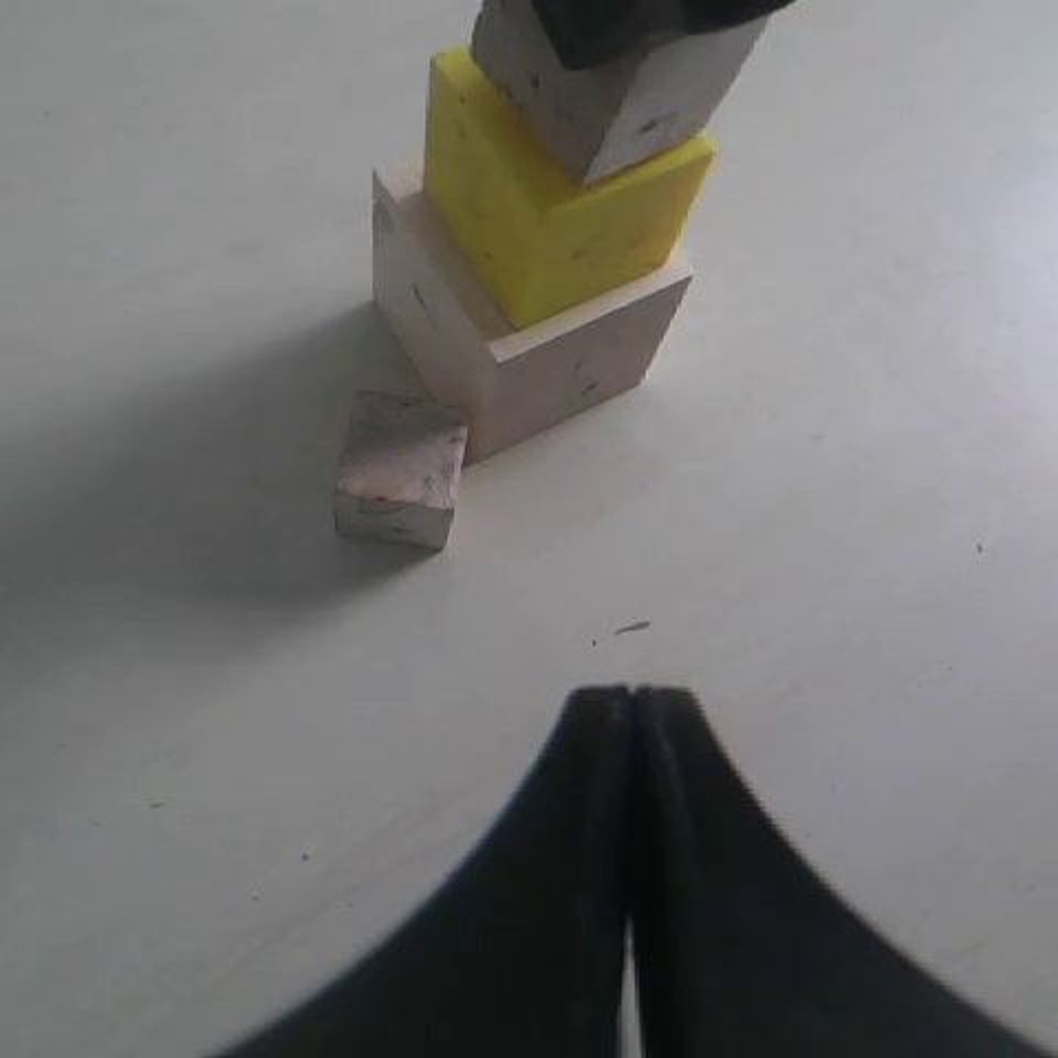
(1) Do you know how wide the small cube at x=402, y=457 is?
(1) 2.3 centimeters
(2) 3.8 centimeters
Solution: (2) 3.8 centimeters
